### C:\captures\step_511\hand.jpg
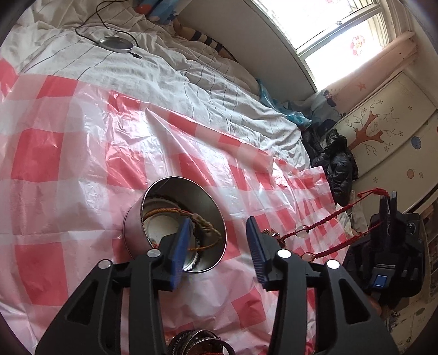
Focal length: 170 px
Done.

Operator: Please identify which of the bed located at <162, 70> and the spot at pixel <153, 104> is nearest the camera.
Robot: The spot at pixel <153, 104>.
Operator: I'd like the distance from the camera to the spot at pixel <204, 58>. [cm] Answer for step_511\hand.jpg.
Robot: 58.7 centimeters.
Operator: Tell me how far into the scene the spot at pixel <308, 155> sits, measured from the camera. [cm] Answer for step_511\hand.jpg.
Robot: 97.3 centimeters.
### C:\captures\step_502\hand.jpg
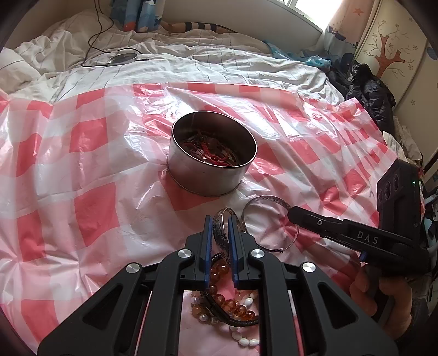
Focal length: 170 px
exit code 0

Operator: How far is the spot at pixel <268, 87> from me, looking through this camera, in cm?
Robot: 36.6 centimeters.
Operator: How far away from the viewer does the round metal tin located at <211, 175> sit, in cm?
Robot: 16.3 centimeters.
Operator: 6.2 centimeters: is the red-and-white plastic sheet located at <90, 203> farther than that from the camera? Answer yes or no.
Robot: Yes.
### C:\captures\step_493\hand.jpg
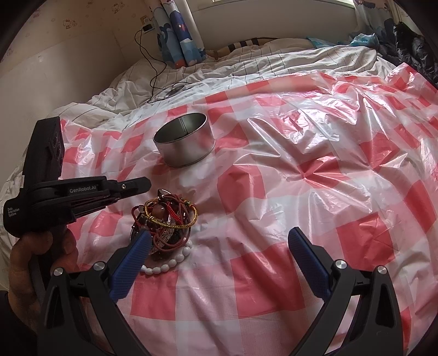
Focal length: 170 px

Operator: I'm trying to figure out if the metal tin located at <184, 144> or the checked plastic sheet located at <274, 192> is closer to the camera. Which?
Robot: The checked plastic sheet.
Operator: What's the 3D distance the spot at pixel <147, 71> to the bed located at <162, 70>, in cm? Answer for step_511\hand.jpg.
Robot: 7.5 centimeters.
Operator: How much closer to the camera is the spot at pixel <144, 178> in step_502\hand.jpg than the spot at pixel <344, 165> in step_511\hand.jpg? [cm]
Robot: 65.9 centimeters.
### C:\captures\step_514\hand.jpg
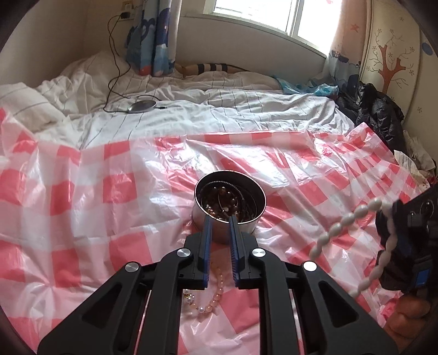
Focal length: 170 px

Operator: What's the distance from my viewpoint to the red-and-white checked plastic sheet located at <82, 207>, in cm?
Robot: 18.4 centimeters.
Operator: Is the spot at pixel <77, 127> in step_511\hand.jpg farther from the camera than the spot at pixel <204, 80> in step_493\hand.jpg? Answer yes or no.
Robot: No.
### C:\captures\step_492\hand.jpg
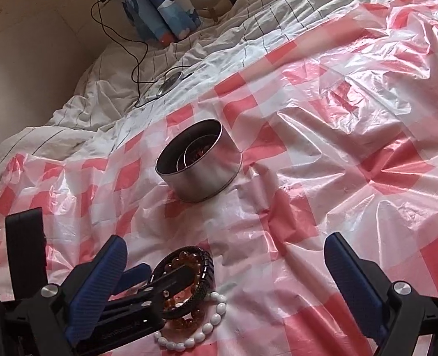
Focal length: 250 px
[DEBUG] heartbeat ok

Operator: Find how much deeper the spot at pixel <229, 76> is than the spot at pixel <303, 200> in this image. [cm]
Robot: 25.4 centimeters.
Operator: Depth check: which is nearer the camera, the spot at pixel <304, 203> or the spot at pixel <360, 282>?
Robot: The spot at pixel <360, 282>.
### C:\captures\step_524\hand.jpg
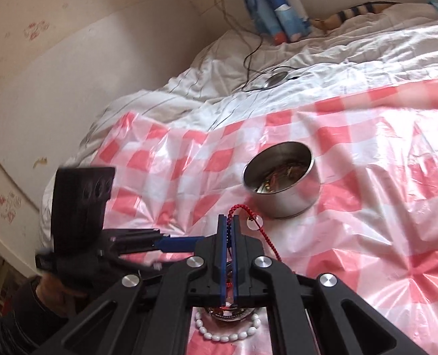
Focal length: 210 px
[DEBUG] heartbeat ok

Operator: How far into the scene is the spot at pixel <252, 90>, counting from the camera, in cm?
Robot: 67.3 centimeters.
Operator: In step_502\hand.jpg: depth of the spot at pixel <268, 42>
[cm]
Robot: 76.8 centimeters.
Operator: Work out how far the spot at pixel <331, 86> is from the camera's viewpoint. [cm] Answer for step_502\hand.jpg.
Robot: 70.4 centimeters.
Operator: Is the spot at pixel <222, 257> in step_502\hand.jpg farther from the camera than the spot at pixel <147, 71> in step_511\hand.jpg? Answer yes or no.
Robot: No.
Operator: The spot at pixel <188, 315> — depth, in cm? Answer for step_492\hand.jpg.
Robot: 19.6 centimeters.
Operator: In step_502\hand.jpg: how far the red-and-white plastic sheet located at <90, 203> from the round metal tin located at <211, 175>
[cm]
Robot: 13.1 centimeters.
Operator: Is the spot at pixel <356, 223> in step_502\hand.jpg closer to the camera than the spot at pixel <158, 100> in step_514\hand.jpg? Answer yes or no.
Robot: Yes.
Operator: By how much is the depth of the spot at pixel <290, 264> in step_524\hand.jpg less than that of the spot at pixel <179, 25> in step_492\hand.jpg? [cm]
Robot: 64.6 centimeters.
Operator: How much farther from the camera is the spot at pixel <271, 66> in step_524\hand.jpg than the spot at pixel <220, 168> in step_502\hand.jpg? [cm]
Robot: 54.2 centimeters.
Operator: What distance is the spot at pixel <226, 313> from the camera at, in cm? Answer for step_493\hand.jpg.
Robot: 10.2 centimeters.
